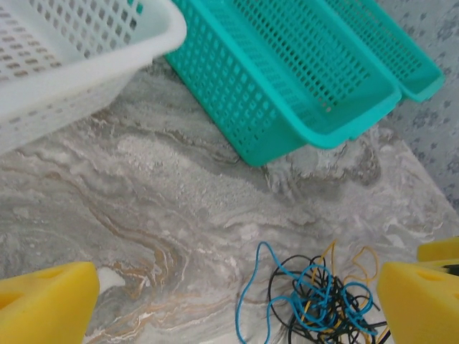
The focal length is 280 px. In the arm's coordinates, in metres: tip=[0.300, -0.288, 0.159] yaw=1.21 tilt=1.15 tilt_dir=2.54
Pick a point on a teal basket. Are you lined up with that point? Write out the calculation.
Teal basket: pixel (282, 74)
Spot straight below the gripper: (140, 330)
Error right in the picture ~ 0.149 m
Error up in the picture ~ 0.370 m
Picture right, in the arm's axes = (cos(yaw), sin(yaw)) = (cos(1.21), sin(1.21)) = (0.353, 0.936)
Picture up, in the arm's axes = (-sin(yaw), cos(yaw)) = (-0.936, 0.353)
Move = error right * picture right + error up * picture up = 0.149 * (0.353, 0.936) + 0.370 * (-0.936, 0.353) = (-0.294, 0.270) m
Target = tip + move = (0.300, -0.288) + (-0.294, 0.270) = (0.006, -0.018) m
Distance to move = sqrt((-0.294)**2 + 0.270**2) = 0.399 m
Lined up (within 0.02 m)? 0.399 >= 0.02, so no
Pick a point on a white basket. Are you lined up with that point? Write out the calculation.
White basket: pixel (70, 53)
Spot straight below the gripper: (140, 330)
Error right in the picture ~ -0.117 m
Error up in the picture ~ 0.222 m
Picture right, in the arm's axes = (cos(yaw), sin(yaw)) = (cos(1.21), sin(1.21)) = (0.353, 0.936)
Picture up, in the arm's axes = (-sin(yaw), cos(yaw)) = (-0.936, 0.353)
Move = error right * picture right + error up * picture up = -0.117 * (0.353, 0.936) + 0.222 * (-0.936, 0.353) = (-0.249, -0.031) m
Target = tip + move = (0.300, -0.288) + (-0.249, -0.031) = (0.051, -0.319) m
Distance to move = sqrt((-0.249)**2 + (-0.031)**2) = 0.251 m
Lined up (within 0.02 m)? 0.251 >= 0.02, so no
